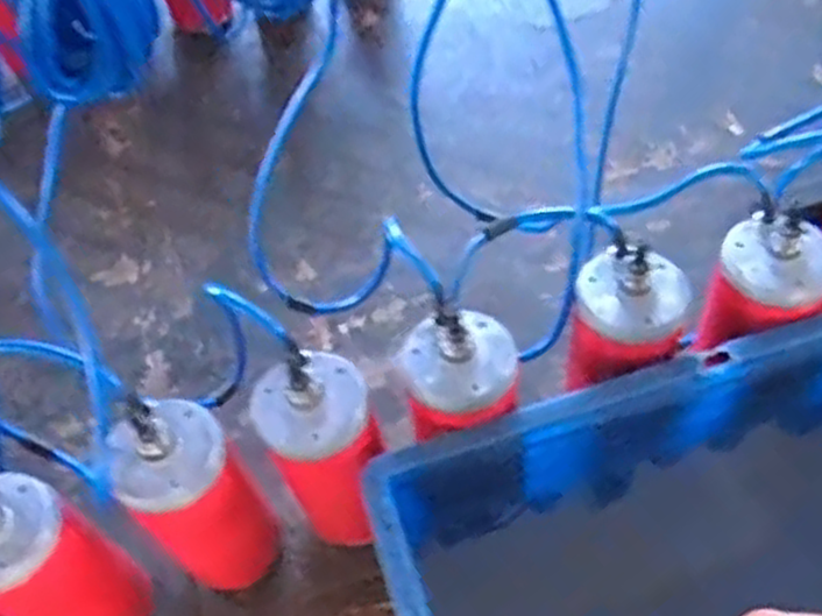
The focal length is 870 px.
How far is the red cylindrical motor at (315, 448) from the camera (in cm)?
60.4
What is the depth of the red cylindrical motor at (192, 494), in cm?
60.2
